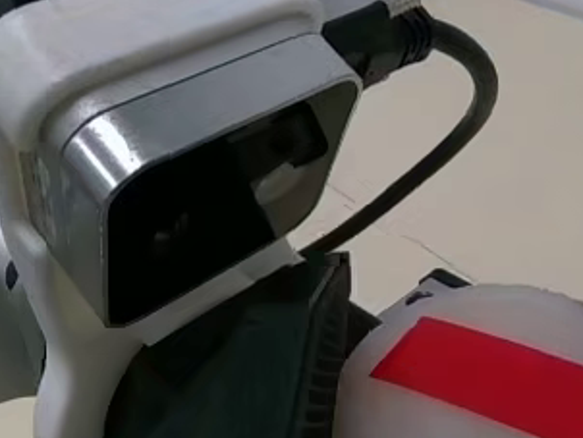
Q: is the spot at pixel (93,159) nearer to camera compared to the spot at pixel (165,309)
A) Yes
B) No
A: A)
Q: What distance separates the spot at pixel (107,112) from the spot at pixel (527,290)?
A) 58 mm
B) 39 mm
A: A)
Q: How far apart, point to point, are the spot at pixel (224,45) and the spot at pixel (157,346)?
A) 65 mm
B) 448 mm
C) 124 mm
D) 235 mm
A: A)
